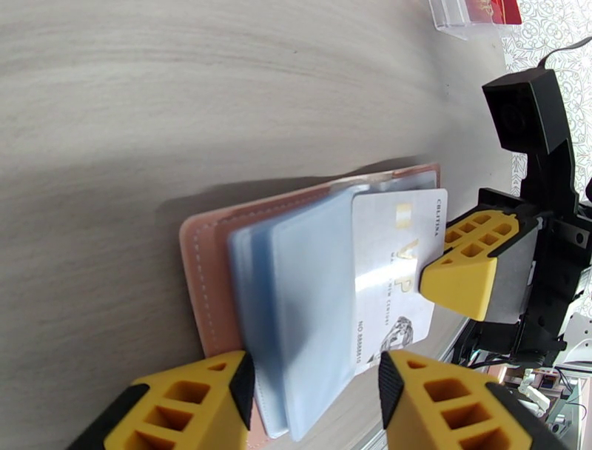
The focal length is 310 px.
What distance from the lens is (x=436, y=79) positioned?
0.195 meters

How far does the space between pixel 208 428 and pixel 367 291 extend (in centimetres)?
9.0

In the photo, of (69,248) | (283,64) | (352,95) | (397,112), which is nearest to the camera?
(69,248)

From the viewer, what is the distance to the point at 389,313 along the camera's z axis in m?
0.139

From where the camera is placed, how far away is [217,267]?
0.082 m

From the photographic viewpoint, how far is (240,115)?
88 mm

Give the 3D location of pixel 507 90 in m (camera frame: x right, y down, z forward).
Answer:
(0.106, -0.068, 0.125)

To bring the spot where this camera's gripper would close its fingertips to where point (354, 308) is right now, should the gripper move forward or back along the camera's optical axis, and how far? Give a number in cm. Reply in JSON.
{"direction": "forward", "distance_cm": 3.4}

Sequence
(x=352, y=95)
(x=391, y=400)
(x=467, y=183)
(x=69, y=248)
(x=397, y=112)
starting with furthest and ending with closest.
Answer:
(x=467, y=183)
(x=397, y=112)
(x=352, y=95)
(x=391, y=400)
(x=69, y=248)

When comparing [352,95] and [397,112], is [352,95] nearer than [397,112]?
Yes

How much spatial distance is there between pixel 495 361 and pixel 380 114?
0.360 metres

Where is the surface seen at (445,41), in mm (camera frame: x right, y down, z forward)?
(120, -152, 211)

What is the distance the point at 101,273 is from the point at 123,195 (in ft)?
0.067

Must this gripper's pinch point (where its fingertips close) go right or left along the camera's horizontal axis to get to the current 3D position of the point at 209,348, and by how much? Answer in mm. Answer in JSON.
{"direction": "left", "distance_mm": 31}

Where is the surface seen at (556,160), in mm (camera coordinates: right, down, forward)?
(160, -38, 142)

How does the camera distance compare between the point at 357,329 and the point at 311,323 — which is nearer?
the point at 311,323

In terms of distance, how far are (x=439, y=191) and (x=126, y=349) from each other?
5.61 inches

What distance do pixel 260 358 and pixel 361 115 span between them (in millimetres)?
107

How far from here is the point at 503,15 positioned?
0.592ft

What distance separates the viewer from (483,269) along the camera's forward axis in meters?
0.124

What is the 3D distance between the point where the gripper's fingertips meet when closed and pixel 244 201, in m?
0.058

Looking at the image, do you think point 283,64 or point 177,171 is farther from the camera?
point 283,64

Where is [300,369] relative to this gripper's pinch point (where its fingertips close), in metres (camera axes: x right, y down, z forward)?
(-0.004, 0.004, 0.010)

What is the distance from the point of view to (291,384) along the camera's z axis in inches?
3.84

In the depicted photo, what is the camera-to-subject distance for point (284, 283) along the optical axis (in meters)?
0.090

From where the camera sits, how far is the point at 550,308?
12.8 cm

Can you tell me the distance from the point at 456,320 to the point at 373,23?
1.040 feet
